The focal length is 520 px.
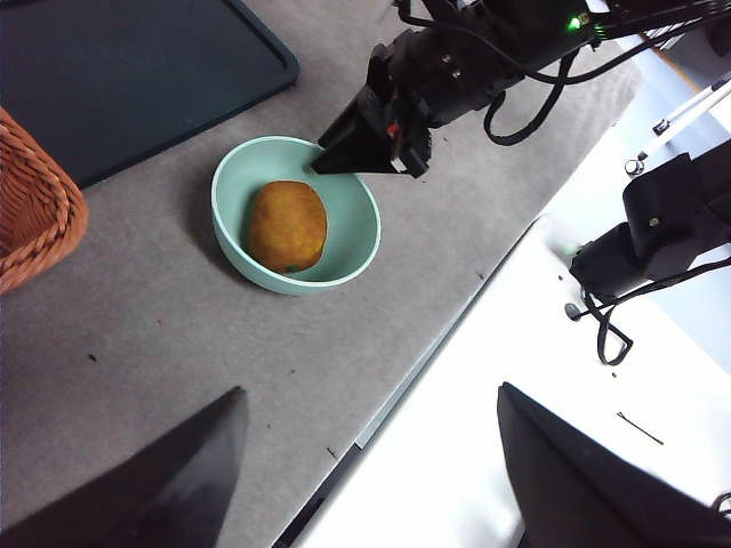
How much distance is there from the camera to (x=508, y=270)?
1.646 feet

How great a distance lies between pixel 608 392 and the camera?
0.48 m

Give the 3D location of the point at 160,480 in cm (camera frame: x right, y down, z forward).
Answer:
(-3.4, 3.2, 8.2)

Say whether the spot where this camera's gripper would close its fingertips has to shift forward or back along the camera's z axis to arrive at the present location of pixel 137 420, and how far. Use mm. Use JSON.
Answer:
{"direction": "forward", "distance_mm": 180}

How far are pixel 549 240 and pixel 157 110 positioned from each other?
39.3cm

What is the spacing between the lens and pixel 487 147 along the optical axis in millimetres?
575

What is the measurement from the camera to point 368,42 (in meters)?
0.56

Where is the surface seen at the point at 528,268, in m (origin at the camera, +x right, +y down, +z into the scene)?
(0.152, -0.006, 0.514)

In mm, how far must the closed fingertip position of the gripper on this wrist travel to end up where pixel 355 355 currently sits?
266

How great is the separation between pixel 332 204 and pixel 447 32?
151 millimetres

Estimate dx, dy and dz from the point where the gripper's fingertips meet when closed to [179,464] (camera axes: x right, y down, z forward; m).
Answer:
(-0.034, 0.002, -0.036)

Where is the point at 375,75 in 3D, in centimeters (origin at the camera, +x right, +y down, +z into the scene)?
(0.1, -13.8, 36.0)

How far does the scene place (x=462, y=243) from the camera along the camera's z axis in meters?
0.49

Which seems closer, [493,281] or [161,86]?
[161,86]

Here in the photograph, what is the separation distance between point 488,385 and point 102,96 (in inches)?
14.62

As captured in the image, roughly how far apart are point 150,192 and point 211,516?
0.32m

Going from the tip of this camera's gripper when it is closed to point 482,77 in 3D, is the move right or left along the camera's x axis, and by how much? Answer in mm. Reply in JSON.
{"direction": "right", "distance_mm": 65}

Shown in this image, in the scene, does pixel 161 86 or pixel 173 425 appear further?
pixel 161 86

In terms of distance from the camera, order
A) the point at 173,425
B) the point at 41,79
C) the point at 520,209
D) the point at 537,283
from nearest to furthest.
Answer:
the point at 173,425, the point at 41,79, the point at 537,283, the point at 520,209

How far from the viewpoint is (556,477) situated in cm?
8.9

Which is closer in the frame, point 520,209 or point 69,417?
point 69,417

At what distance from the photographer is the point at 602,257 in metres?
0.51

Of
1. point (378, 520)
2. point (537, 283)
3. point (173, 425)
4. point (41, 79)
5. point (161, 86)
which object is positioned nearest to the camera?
point (173, 425)

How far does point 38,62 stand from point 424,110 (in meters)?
0.28

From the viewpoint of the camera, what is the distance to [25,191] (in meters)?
0.29

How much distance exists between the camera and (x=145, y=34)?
0.43 metres

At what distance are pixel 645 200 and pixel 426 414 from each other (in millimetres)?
256
